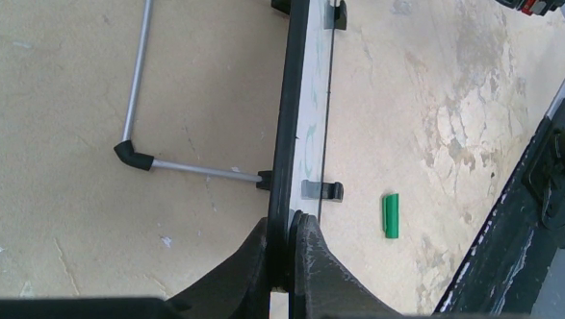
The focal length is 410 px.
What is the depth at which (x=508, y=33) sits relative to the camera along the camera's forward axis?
546mm

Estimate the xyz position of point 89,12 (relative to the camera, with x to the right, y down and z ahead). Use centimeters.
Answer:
(-12.8, -9.8, 28.4)

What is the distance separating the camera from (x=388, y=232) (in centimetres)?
37.4

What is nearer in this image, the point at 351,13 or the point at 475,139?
the point at 351,13

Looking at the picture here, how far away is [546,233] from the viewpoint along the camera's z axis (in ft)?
1.619

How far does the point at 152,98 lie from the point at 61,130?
61mm

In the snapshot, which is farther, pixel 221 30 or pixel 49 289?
pixel 221 30

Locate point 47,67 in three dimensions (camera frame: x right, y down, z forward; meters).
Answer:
(-0.145, -0.057, 0.266)

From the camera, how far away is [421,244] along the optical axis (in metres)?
0.395

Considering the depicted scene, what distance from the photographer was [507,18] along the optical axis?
21.65 inches

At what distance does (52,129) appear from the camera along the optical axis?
26.2cm

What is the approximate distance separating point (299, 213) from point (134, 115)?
0.623 ft

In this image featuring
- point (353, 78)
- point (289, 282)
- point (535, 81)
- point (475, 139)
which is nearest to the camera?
point (289, 282)

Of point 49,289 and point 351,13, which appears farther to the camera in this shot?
point 351,13

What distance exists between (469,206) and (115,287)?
14.05 inches

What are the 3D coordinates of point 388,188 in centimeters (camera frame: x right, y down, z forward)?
(10.1, 2.8, 38.7)

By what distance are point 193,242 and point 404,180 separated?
214 mm

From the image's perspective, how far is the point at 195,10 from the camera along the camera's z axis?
32.2 centimetres

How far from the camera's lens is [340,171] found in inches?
14.26

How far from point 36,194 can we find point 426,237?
329 mm

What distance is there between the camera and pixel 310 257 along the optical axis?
4.17 inches

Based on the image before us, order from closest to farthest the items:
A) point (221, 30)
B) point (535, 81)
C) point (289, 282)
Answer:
point (289, 282) < point (221, 30) < point (535, 81)

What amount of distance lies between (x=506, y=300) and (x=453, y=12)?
340 mm
